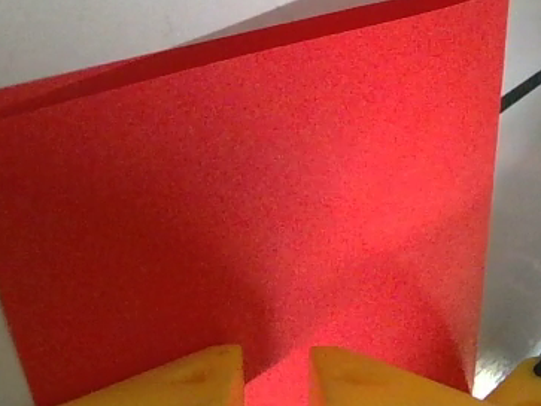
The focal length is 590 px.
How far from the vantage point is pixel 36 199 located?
0.065 meters

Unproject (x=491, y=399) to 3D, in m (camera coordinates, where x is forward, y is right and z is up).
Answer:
(0.143, 0.052, -0.046)

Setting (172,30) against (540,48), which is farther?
(540,48)

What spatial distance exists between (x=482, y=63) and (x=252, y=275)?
0.063 m

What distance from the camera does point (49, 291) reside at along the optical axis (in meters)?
0.070

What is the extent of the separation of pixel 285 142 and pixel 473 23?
0.159 feet

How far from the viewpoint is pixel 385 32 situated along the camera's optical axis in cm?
9.3

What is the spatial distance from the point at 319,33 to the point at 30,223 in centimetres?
4.8

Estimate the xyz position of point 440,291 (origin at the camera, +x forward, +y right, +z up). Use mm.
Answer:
(132, 37, -19)

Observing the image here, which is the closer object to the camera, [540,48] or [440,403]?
[440,403]

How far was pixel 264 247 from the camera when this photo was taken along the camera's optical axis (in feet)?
0.298

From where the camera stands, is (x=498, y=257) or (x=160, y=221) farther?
(x=498, y=257)

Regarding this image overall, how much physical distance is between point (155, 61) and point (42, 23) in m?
0.014

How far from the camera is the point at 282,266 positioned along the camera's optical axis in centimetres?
9.5

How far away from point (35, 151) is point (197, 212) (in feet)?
0.079

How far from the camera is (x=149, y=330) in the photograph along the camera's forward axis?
81mm

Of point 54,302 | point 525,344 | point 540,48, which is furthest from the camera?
point 525,344

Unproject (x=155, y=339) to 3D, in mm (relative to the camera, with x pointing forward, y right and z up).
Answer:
(82, -16, -19)

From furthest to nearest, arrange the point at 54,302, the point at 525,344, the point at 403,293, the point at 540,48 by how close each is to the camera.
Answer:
the point at 525,344 → the point at 540,48 → the point at 403,293 → the point at 54,302

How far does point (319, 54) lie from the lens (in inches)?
3.36

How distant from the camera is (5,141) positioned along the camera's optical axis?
6.1 centimetres

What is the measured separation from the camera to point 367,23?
0.299 feet
